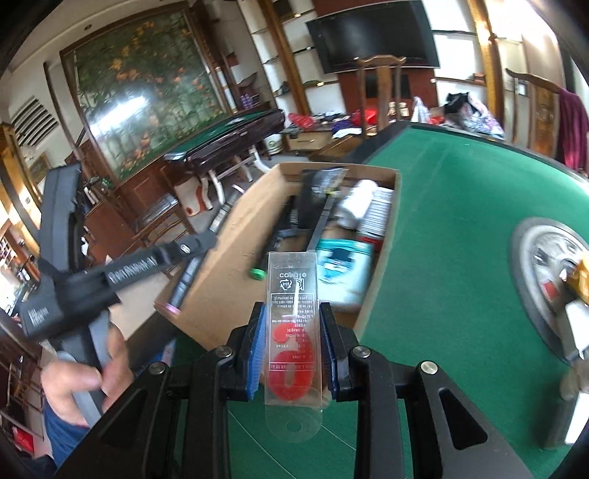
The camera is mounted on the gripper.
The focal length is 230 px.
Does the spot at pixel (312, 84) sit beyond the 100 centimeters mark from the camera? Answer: yes
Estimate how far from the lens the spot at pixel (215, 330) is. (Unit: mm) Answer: approximately 213 millimeters
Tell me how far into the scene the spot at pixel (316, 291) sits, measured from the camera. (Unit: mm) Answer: approximately 116 millimeters
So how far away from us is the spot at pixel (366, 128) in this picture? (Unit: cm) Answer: approximately 84.1 centimeters
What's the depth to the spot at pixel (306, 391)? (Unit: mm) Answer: approximately 94 millimeters
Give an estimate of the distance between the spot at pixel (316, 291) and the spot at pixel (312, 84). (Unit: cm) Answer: approximately 284.6 centimeters
